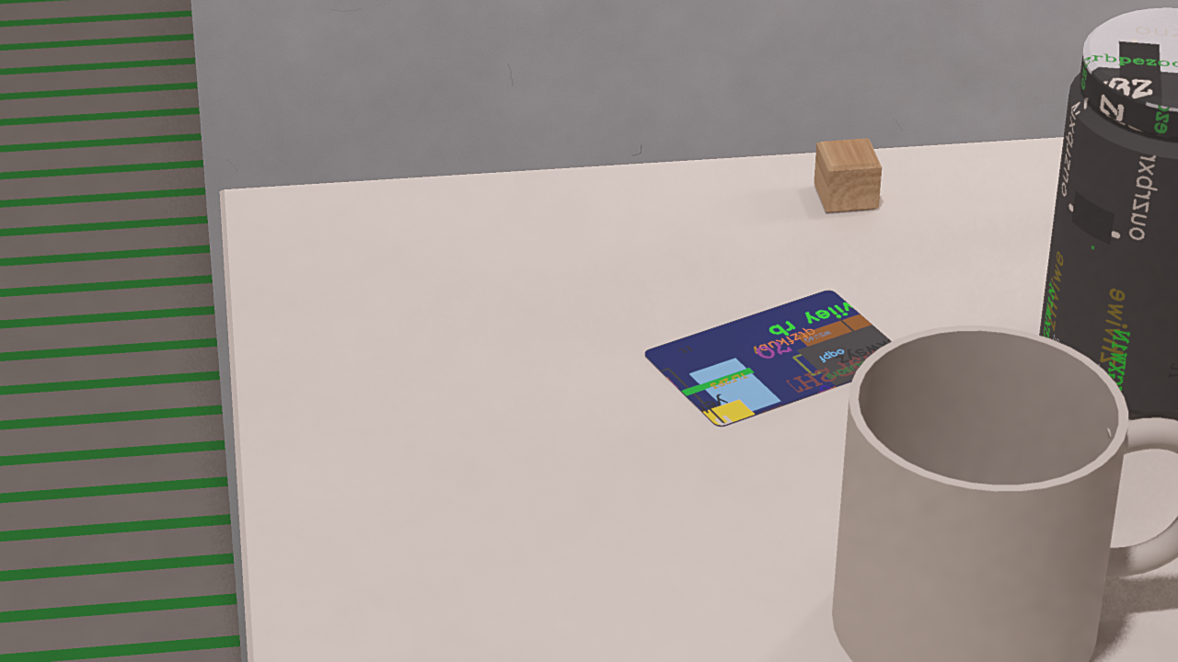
Question: What is the true 3D distance from the block located at (848, 175) to the card located at (769, 357), in centimeters? Tell me briefly.
Answer: Approximately 11 centimetres.

Question: Estimate the distance between the camera and the block located at (848, 175). Measure in centimeters. Tell me briefly.
Answer: Estimated at 116 centimetres.

Question: What depth does the camera see the card located at (769, 357) at, in centimeters? Tell me briefly.
Answer: About 109 centimetres.

Question: how far apart pixel (499, 110) and pixel (458, 302)
Measure in centimeters. Tell me briefly.
Answer: The distance is about 49 centimetres.

Question: need distance pixel (857, 304) to pixel (1099, 191)
Measure in centimeters. Tell me briefly.
Answer: Somewhere around 13 centimetres.

